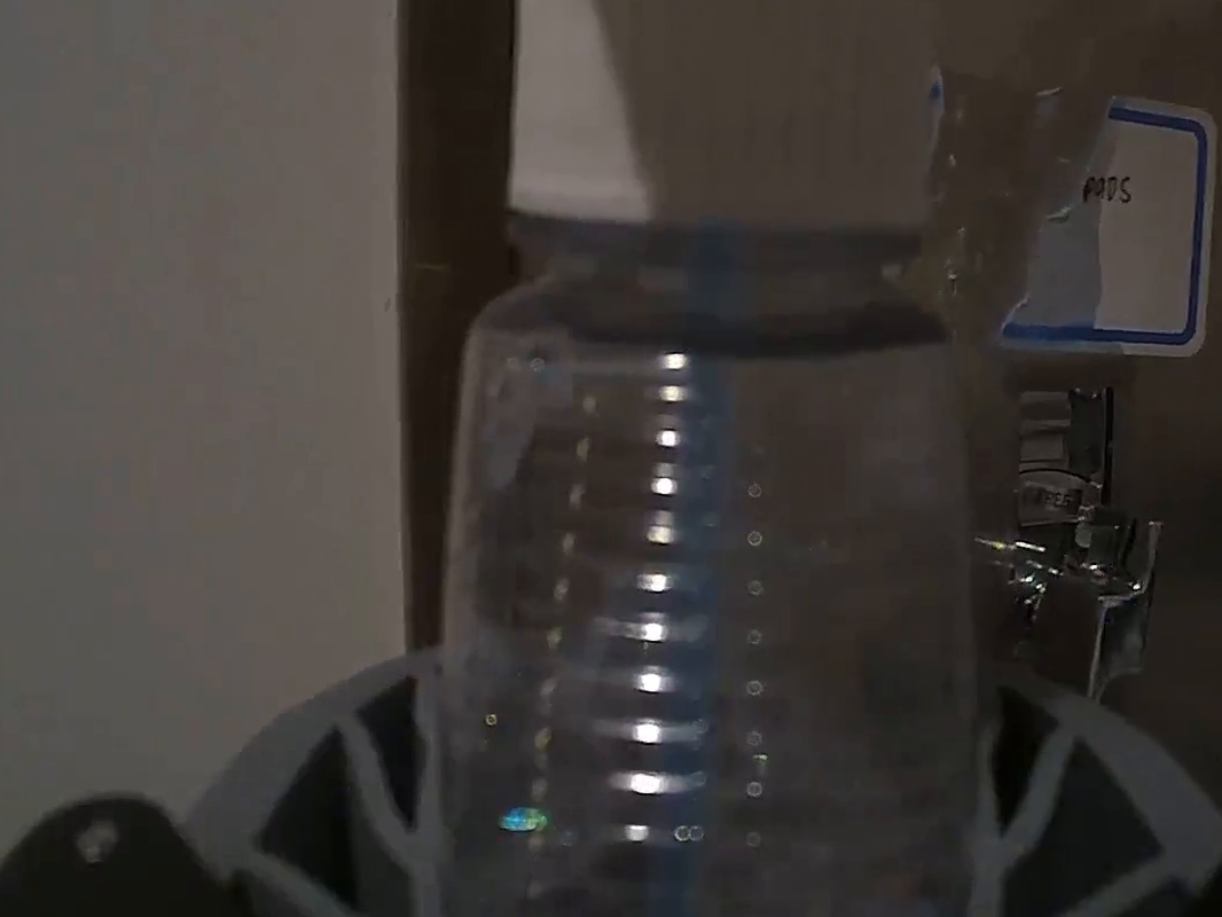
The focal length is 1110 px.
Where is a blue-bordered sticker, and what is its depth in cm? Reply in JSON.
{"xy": [1120, 263], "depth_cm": 25.2}
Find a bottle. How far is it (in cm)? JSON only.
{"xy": [712, 752], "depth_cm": 7.8}
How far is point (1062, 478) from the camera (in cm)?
24.9
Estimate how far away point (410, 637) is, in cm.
24.6
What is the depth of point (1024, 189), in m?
0.242
